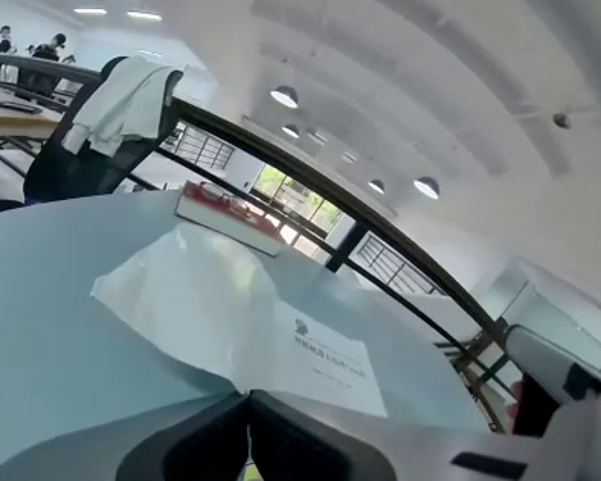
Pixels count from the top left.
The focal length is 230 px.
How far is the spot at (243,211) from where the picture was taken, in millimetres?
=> 575 millimetres
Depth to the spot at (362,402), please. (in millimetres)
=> 247 millimetres
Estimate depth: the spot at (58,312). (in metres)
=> 0.11 metres
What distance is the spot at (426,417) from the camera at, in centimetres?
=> 31 centimetres
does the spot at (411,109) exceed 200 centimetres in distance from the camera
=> Yes
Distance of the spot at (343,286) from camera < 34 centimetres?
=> No
